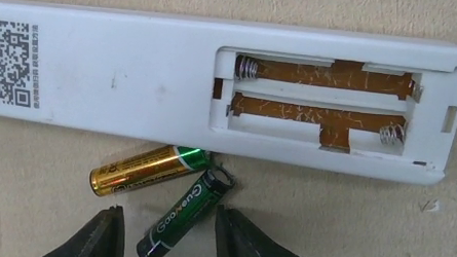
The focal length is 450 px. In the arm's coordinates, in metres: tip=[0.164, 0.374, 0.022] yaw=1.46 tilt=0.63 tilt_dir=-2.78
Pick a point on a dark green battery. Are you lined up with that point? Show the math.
Dark green battery: at (215, 182)
Where the gripper would land if lowered vertically: (172, 219)
Offset right in the image ≈ 0.013 m
Offset up in the image ≈ 0.015 m
Image right, in the arm's axes = (cos(yaw), sin(yaw)) = (cos(1.46), sin(1.46)) = (0.111, 0.994)
Image up, in the arm's axes = (-sin(yaw), cos(yaw)) = (-0.994, 0.111)
Move = offset right × image right + offset up × image up = 0.013 × (0.111, 0.994) + 0.015 × (-0.994, 0.111) = (-0.013, 0.015) m
New position = tip + move = (0.164, 0.374) + (-0.013, 0.015) = (0.151, 0.389) m
Length of the move = √((-0.013)² + 0.015²) = 0.01985 m
Lined up (within 0.02 m)? 0.01985 < 0.02, so yes
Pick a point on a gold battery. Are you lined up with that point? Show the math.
Gold battery: at (173, 161)
Where the gripper would land if lowered vertically: (172, 219)
Offset right in the image ≈ 0.000 m
Offset up in the image ≈ 0.020 m
Image right, in the arm's axes = (cos(yaw), sin(yaw)) = (cos(1.46), sin(1.46)) = (0.111, 0.994)
Image up, in the arm's axes = (-sin(yaw), cos(yaw)) = (-0.994, 0.111)
Move = offset right × image right + offset up × image up = 0.000 × (0.111, 0.994) + 0.020 × (-0.994, 0.111) = (-0.020, 0.002) m
New position = tip + move = (0.164, 0.374) + (-0.020, 0.002) = (0.144, 0.376) m
Length of the move = √((-0.020)² + 0.002²) = 0.02010 m
Lined up (within 0.02 m)? 0.02010 ≥ 0.02, so no
